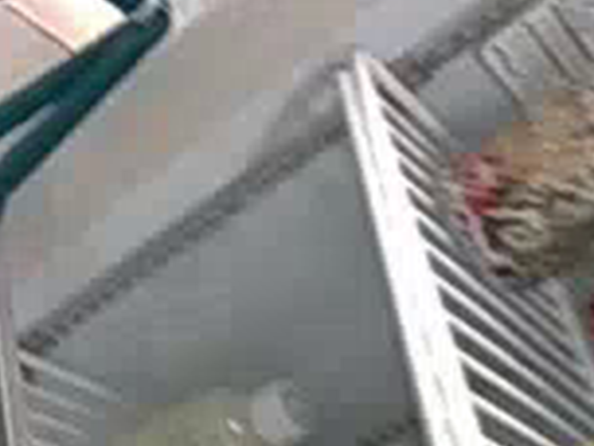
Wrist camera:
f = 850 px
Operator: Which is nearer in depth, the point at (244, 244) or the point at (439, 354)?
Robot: point at (439, 354)
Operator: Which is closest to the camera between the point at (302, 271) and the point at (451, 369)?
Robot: point at (451, 369)
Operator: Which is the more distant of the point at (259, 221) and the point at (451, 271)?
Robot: point at (259, 221)
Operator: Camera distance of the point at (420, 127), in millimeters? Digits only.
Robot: 408
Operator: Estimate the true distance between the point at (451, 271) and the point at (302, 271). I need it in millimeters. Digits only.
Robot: 176
